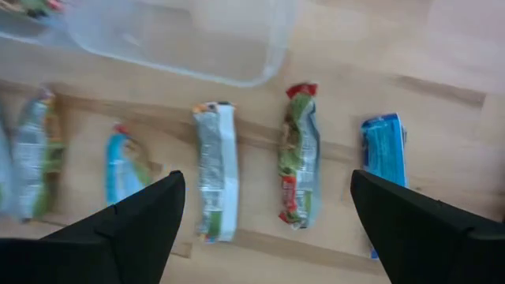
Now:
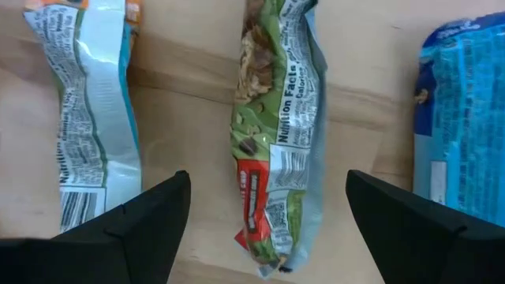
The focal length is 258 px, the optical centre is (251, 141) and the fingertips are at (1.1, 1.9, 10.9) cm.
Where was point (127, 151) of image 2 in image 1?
[233, 173]
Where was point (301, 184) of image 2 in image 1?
[309, 188]
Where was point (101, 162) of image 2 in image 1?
[221, 178]
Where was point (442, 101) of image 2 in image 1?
[371, 150]
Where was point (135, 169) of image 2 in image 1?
[235, 180]
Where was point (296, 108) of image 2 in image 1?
[307, 154]
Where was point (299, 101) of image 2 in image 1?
[308, 151]
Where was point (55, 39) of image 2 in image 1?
[208, 126]
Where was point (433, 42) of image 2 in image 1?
[365, 125]
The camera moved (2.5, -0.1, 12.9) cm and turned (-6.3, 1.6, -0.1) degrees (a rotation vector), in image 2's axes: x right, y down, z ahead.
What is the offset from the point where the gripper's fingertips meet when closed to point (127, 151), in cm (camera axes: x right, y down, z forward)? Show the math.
Same point in image 1: (233, 173)
Lens distortion: small
Corrected for the turn = (233, 173) rotated by (6.3, -1.6, 0.1) degrees = (226, 144)
Disparity in x = 226 - 127 = 99 px
Pixels from centre = 226 - 251 = -25 px
Depth = (focal length * move right - pixels from centre * move ahead) / disparity = (258 * 2.5 - (-25) * 12.9) / 99 = (645 - (-322.5)) / 99 = 967.5 / 99 = 9.8 cm
Right of the camera = (x - centre x) * depth / focal length = (127 - 251) * 9.8 / 258 = -4.7 cm
Down from the camera = (y - centre y) * depth / focal length = (151 - 141) * 9.8 / 258 = 0.4 cm
Offset = (right, down, depth) - fingertips = (-4.7, 0.4, 9.8) - (1.1, 1.9, 10.9) = (-5.8, -1.5, -1.1) cm
Between the fingers? no
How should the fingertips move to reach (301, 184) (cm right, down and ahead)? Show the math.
Same point in image 1: (309, 188)
Lens distortion: small
Corrected for the turn = (309, 188) rotated by (6.3, -1.6, 0.1) degrees = (301, 159)
Disparity in y = 159 - 184 = -25 px
Pixels from centre = 159 - 141 = 18 px
Depth = (focal length * move down - pixels from centre * move ahead) / disparity = (258 * (-0.1) - 18 * 12.9) / (-25) = (-25.8 - 232.2) / (-25) = -258 / (-25) = 10.3 cm
Right of the camera = (x - centre x) * depth / focal length = (301 - 251) * 10.3 / 258 = 2.0 cm
Down from the camera = (y - centre y) * depth / focal length = (184 - 141) * 10.3 / 258 = 1.7 cm
Offset = (right, down, depth) - fingertips = (2.0, 1.7, 10.3) - (1.1, 1.9, 10.9) = (0.9, -0.2, -0.6) cm
Between the fingers? yes
